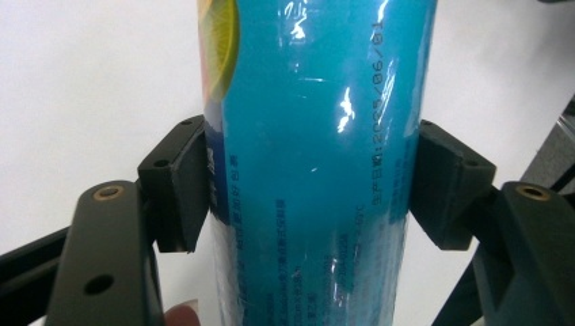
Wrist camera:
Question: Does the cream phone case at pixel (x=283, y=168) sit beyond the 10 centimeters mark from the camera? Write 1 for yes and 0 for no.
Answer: I don't see any cream phone case in this image.

Question: Point to a blue tube.
Answer: (x=319, y=169)

Question: Need depth of the spot at pixel (x=240, y=109) from the camera. Use centimeters.
Answer: About 7.1 centimeters.

